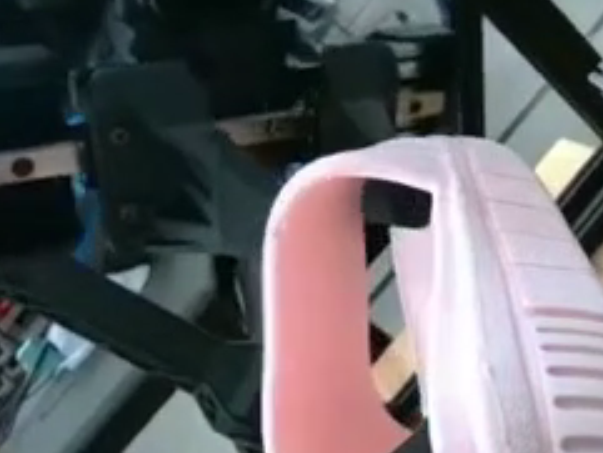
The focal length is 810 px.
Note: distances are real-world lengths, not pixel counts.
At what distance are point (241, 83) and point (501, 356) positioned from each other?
20.3cm

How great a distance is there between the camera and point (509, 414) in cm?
7.1

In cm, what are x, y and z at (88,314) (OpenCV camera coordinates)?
(-13.9, 6.0, 57.8)

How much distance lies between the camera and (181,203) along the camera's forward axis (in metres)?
0.243

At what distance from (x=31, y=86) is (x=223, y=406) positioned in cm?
39.8

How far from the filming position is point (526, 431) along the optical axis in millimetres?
70

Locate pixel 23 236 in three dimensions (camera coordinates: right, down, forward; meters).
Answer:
(-0.075, 0.004, 0.245)

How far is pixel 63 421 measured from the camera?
3.337 ft

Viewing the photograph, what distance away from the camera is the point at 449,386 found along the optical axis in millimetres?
78

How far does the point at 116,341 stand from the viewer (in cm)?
58.6

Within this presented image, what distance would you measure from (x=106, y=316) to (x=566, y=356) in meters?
0.534

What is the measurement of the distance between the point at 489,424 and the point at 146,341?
53.9 centimetres

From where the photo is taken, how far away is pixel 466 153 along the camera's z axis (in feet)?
0.356

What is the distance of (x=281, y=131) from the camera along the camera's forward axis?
27.4 centimetres

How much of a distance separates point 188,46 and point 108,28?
4.6 cm

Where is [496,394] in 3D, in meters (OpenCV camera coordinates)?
(0.018, 0.016, 0.073)

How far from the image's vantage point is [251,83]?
269 millimetres
